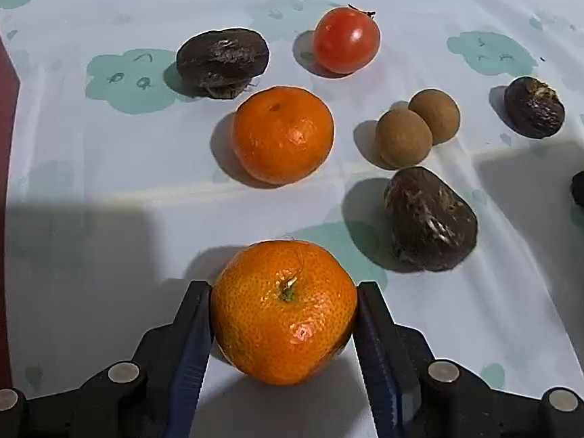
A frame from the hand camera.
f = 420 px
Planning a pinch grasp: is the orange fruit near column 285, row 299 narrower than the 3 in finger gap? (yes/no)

Yes

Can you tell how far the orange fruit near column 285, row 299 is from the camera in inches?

3.9 in

